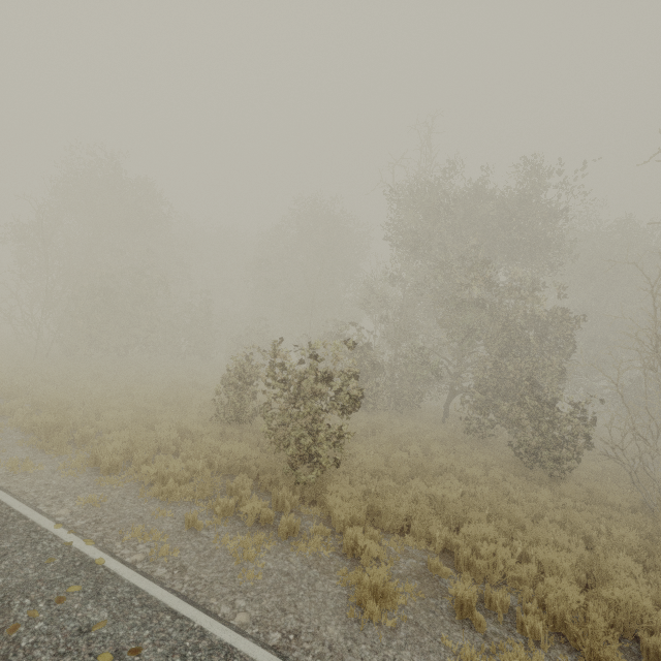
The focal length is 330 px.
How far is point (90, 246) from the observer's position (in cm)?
2067

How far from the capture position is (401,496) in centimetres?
828

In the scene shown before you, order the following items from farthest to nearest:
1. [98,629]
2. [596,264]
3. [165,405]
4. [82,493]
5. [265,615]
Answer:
[596,264]
[165,405]
[82,493]
[265,615]
[98,629]

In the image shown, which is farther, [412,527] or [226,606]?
[412,527]

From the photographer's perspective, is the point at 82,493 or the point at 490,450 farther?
the point at 490,450

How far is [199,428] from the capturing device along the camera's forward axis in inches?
410

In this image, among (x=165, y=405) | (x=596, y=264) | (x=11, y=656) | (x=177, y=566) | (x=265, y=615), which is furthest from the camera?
(x=596, y=264)

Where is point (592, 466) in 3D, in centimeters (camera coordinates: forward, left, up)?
(1313, -1040, -540)

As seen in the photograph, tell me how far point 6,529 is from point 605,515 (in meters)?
13.5

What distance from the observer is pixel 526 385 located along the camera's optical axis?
13328mm

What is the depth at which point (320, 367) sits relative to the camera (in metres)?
21.3

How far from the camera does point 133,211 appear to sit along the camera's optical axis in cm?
2416

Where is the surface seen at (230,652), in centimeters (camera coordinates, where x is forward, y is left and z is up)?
(369, 111, -359)

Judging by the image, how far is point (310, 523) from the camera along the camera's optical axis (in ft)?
22.4

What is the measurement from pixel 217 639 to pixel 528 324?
16059mm

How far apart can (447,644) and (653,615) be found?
4007mm

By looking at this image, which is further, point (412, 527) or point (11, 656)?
point (412, 527)

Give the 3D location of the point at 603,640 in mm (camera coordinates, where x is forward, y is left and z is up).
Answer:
(4402, -3639, -4134)

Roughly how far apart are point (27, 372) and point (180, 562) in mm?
15785

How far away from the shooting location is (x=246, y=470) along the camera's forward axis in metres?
8.93

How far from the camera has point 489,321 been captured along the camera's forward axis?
15.4 m

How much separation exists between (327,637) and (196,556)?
242 cm

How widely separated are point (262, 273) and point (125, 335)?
13.1 meters
